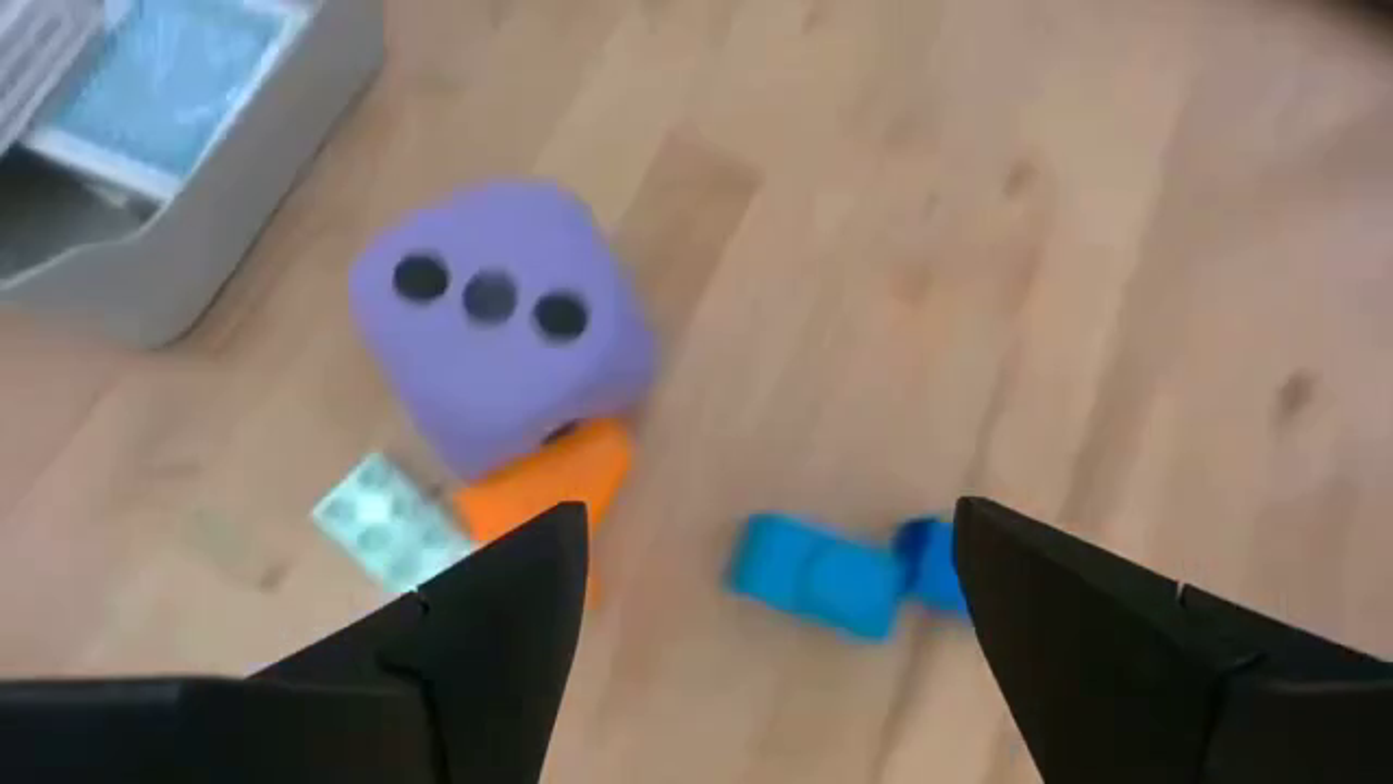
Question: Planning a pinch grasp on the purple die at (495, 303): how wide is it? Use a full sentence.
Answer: To grasp the purple die at (495, 303), the gripper must open about 3.0in.

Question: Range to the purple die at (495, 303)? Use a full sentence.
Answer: Relative to the camera, the purple die at (495, 303) sits at a depth of 8.4in.

